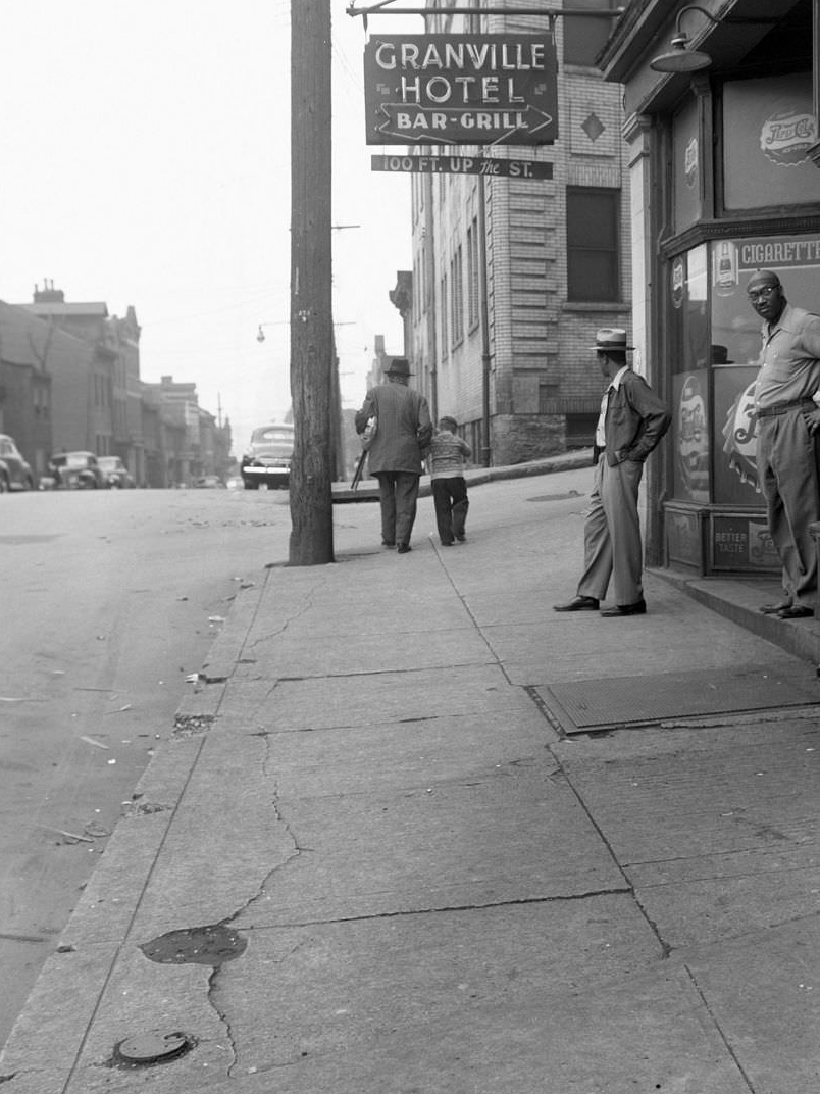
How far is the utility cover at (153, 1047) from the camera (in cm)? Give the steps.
Opposite edges: (110, 1059), (196, 1041)
True span ≈ 21.6 cm
Span in the image = √((196 - 110)² + (1059 - 1041)²) = 88 px
Focal length ≈ 1450 px
Distance from the camera = focal length · true span / span in the image = 1450 · 21.6 / 88 = 355.9 cm
